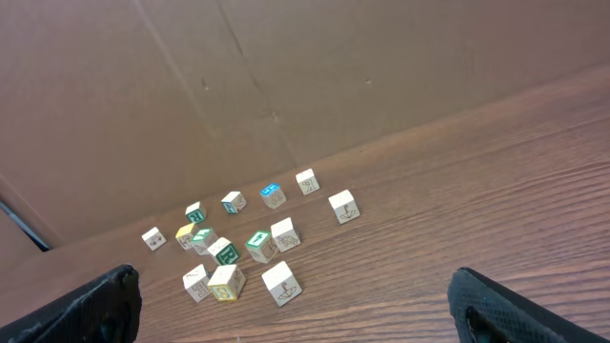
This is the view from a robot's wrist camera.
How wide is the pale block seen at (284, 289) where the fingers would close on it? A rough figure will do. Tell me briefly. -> 3 centimetres, roughly.
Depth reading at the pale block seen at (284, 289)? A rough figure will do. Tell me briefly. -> That's 33 centimetres.
